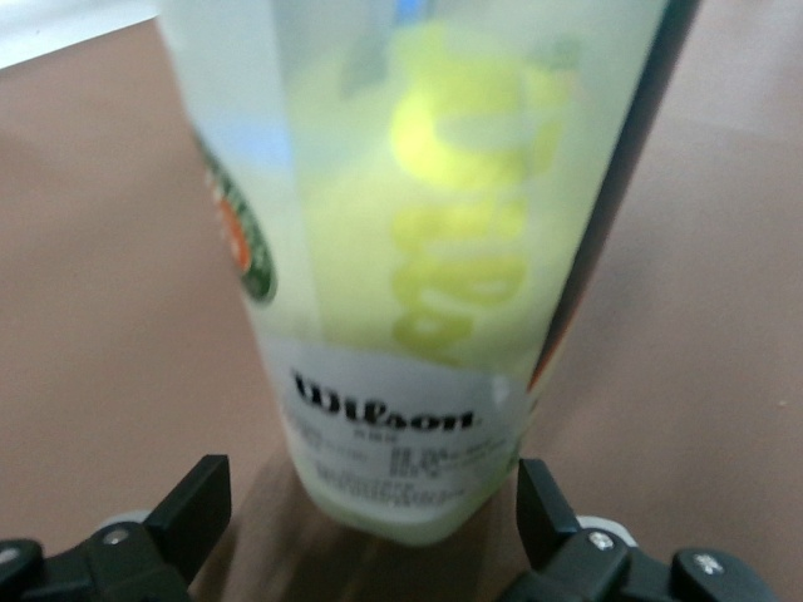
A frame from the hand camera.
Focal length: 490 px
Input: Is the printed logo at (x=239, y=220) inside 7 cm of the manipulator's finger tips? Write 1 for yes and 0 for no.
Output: 0
